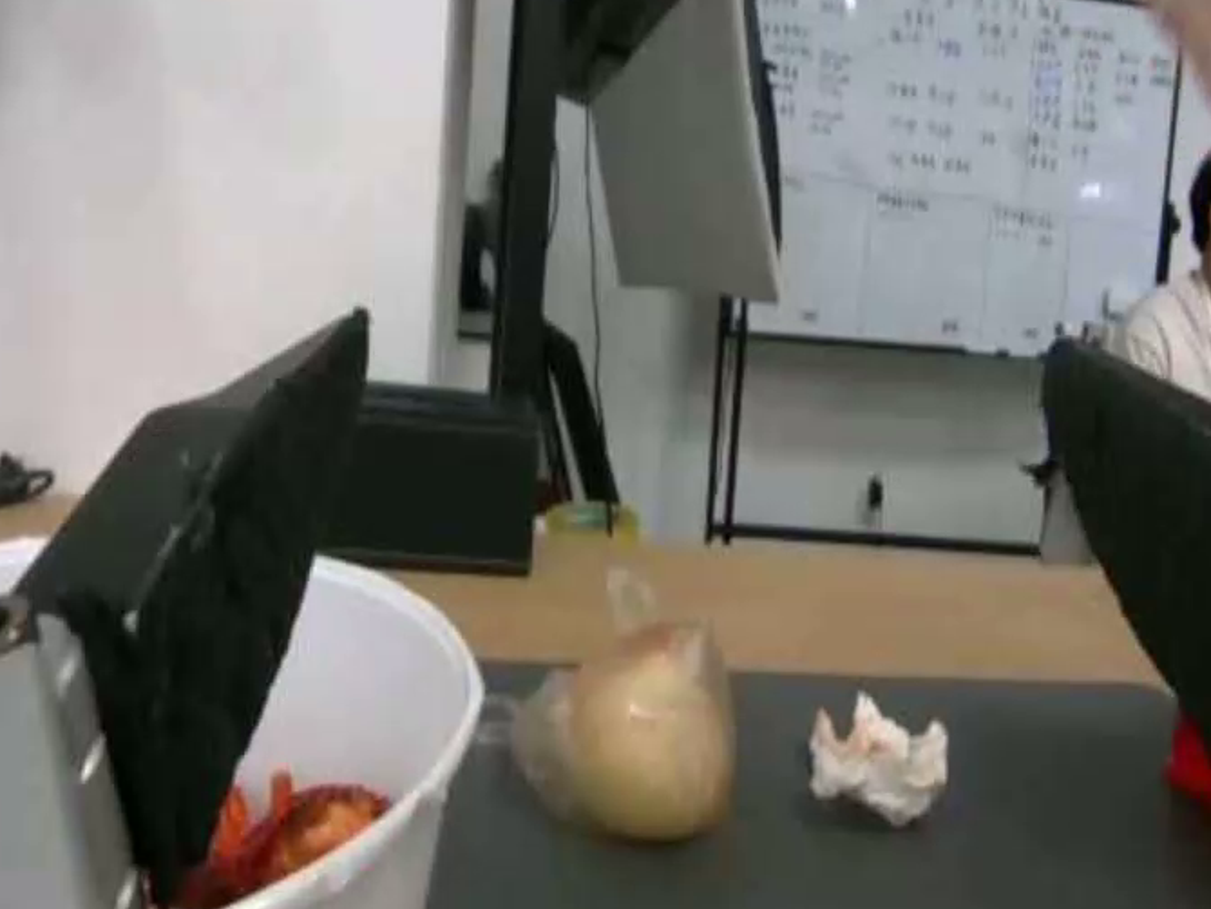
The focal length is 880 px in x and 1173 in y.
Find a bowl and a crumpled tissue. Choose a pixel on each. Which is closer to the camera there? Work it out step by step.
Bowl: at (366, 690), depth ≈ 34.3 cm
Crumpled tissue: at (880, 757), depth ≈ 43.2 cm
Comparison: 34.3 < 43.2
Closer to the camera: bowl
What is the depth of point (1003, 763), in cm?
49.7
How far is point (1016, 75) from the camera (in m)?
3.082
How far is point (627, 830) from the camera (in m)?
0.394
